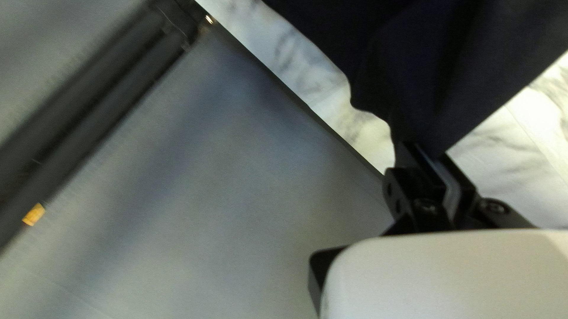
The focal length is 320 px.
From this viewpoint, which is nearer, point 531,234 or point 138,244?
point 531,234

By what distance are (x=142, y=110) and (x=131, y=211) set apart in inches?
3.55

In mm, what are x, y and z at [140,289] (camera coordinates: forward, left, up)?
(260, 117, -97)

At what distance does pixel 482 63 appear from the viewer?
5.50 inches

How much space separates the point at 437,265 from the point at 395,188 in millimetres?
66

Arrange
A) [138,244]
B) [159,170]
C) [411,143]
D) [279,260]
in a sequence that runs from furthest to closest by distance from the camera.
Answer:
[279,260]
[159,170]
[138,244]
[411,143]

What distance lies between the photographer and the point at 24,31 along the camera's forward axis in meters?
0.247

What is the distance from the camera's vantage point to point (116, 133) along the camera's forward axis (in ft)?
0.904

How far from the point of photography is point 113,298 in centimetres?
25.0

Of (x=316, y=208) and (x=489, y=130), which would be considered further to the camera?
(x=316, y=208)

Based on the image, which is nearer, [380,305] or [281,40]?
[380,305]

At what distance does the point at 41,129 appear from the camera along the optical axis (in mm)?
237

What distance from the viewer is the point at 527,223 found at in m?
0.108

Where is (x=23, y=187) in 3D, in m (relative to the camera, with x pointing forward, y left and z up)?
(0.230, 0.187, -0.014)

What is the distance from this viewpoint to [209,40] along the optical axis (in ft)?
1.099

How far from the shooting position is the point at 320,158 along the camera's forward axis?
37.6 cm

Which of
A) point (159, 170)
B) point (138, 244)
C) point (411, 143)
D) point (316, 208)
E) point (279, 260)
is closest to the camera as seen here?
point (411, 143)

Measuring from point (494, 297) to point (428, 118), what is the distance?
0.343 feet

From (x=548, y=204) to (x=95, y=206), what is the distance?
426 millimetres

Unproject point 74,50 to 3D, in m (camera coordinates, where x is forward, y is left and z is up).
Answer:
(0.262, 0.170, 0.095)

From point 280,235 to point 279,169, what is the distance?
6.9 centimetres

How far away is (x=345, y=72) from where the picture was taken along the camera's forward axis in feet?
0.922

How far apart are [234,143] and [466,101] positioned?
22.5 centimetres
